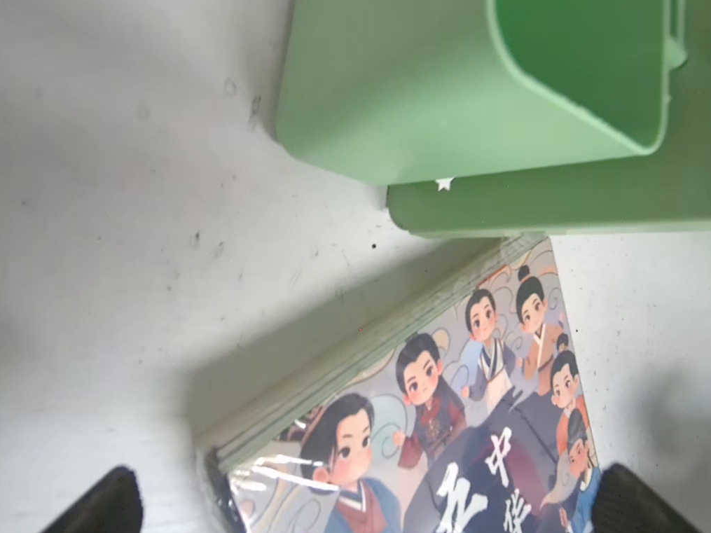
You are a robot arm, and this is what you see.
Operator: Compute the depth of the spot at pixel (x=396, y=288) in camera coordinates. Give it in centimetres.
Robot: 20.0 cm
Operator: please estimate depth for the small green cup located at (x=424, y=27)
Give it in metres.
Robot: 0.088 m
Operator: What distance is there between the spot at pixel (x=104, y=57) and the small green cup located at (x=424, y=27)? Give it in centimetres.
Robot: 9.4 cm
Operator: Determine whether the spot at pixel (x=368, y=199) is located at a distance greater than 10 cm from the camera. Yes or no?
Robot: yes
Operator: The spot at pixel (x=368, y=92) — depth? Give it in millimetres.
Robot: 106 mm
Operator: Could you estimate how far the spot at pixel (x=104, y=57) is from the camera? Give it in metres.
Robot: 0.130 m
